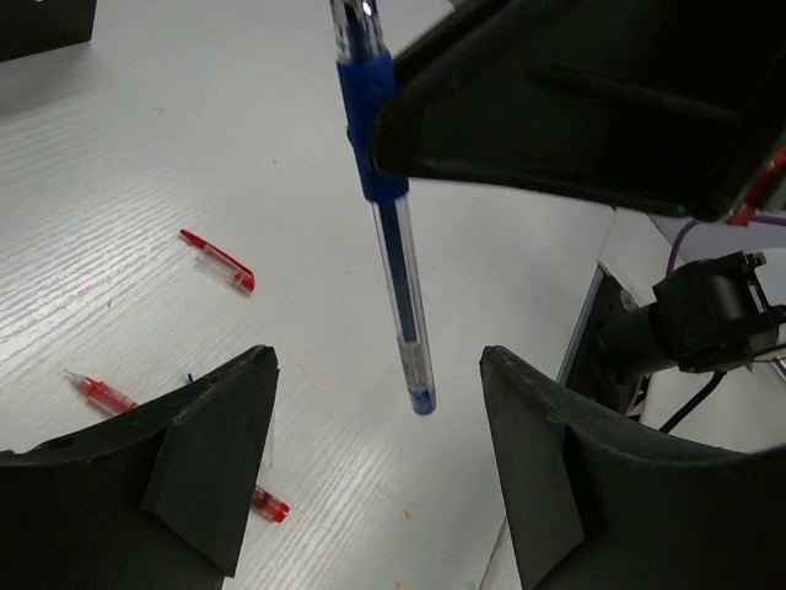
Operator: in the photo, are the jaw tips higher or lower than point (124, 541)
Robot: Higher
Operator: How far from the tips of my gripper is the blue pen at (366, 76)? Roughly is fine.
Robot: 0.08 metres
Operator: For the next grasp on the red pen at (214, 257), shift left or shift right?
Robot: Left
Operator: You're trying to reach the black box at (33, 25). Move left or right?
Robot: Left
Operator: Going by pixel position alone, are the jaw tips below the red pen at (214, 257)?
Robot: Yes
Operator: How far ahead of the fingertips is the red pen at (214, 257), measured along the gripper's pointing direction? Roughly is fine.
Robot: 0.11 metres
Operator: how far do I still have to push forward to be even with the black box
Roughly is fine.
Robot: 0.18 metres
